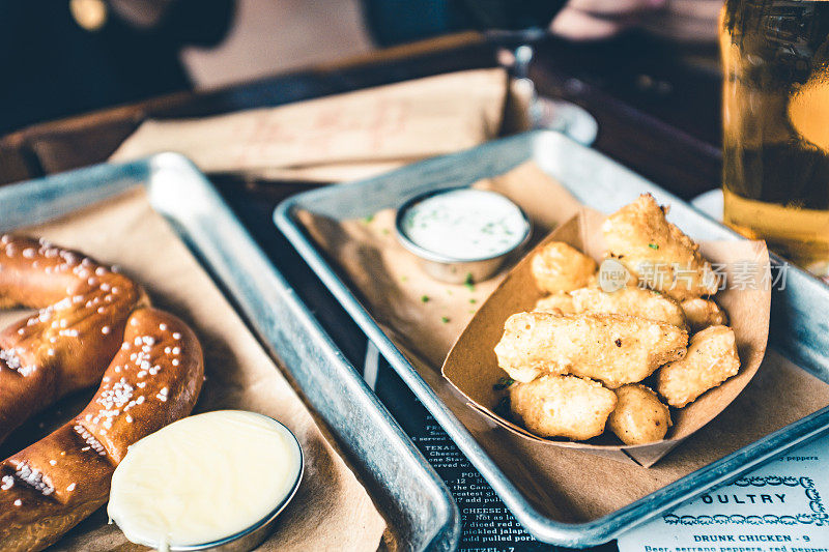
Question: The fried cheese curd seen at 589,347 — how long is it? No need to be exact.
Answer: I make the fried cheese curd seen at 589,347 about 67 millimeters.

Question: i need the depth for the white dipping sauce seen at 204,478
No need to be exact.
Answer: 264 millimeters, roughly.

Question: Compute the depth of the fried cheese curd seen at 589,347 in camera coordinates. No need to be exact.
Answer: Depth: 280 millimeters.

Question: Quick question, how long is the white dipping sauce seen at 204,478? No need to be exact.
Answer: 67 millimeters.

